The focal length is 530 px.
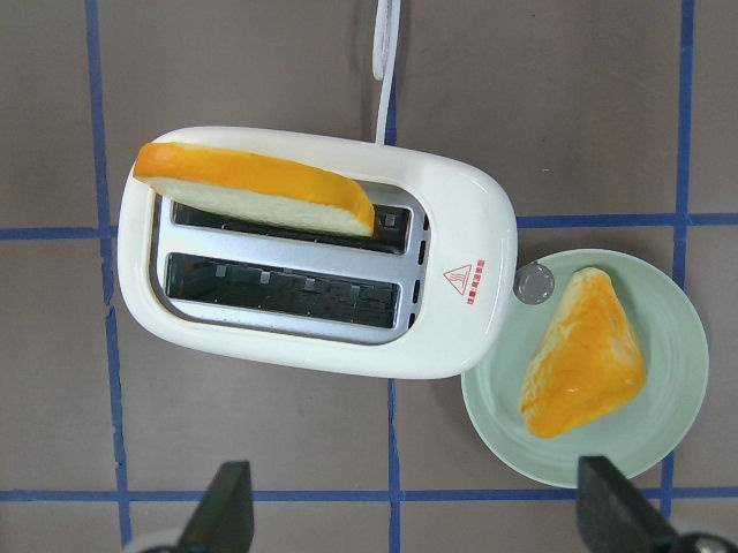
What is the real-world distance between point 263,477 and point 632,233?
38.2 cm

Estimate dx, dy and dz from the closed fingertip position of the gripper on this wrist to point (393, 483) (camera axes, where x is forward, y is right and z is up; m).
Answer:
(0.312, 0.005, -0.126)

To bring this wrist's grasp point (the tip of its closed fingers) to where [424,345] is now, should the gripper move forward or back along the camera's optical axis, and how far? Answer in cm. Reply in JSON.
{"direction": "forward", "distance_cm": 13.4}

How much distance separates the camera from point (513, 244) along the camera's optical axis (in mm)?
290

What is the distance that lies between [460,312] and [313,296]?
90 millimetres

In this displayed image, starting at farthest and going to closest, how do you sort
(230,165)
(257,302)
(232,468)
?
1. (257,302)
2. (230,165)
3. (232,468)

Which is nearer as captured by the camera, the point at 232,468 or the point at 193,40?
the point at 232,468

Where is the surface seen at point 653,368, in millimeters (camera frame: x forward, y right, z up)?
(452, 235, -81)

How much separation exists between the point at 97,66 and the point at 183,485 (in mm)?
369

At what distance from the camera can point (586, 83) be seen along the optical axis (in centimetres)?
43.2

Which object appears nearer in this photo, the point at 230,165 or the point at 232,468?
the point at 232,468

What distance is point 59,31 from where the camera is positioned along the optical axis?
436 millimetres

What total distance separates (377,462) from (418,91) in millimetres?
319

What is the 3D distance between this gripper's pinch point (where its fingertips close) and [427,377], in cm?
14.4

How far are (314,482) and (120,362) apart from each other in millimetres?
201

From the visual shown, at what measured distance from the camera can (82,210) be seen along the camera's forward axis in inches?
17.83

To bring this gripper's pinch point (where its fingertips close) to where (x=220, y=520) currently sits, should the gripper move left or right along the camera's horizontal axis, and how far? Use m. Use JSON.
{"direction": "left", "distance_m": 0.045}

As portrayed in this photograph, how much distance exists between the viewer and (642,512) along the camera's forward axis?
0.114 metres

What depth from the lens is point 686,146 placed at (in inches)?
17.11

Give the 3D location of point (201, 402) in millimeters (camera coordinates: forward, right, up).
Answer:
(470, -154, -114)

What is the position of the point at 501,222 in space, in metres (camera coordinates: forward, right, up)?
(0.287, 0.067, 0.027)

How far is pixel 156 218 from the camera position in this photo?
0.961 feet

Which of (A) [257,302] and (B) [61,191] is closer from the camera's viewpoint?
(A) [257,302]

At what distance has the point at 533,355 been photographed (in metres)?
0.453

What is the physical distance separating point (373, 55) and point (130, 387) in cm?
35.3

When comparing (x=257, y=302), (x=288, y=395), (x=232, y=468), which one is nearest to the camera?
(x=232, y=468)

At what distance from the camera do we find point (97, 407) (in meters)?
0.473
